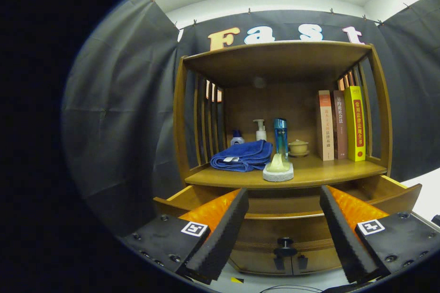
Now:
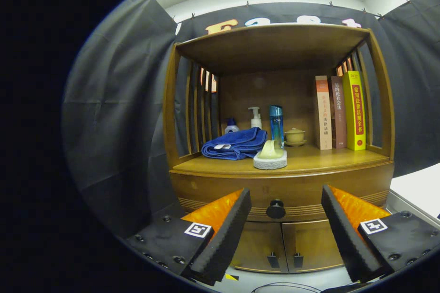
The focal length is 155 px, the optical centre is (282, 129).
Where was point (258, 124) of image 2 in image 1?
[263, 136]
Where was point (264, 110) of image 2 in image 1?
[268, 122]
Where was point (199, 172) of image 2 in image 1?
[211, 183]
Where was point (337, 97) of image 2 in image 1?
[339, 111]
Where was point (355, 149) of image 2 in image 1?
[356, 160]
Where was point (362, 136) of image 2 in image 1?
[362, 148]
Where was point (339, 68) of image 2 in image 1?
[341, 81]
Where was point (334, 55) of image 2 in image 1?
[336, 69]
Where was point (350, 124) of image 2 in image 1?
[351, 137]
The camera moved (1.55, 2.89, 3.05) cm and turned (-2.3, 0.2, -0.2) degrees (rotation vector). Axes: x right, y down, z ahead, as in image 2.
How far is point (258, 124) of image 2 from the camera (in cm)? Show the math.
Match in image 1: (263, 136)
Lens distortion: small
Without the rotation = (263, 136) rotated by (2.3, -0.2, 0.2) degrees = (262, 130)
Shift in y = 130 - 124 = 6 px, too small to triangulate
Depth by eye ≈ 64.8 cm
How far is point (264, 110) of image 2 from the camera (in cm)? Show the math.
Match in image 1: (268, 122)
Lens distortion: small
Without the rotation = (268, 122) rotated by (2.3, -0.2, 0.2) degrees = (267, 116)
Shift in y = 116 - 110 = 6 px, too small to triangulate
Depth by eye ≈ 67.8 cm
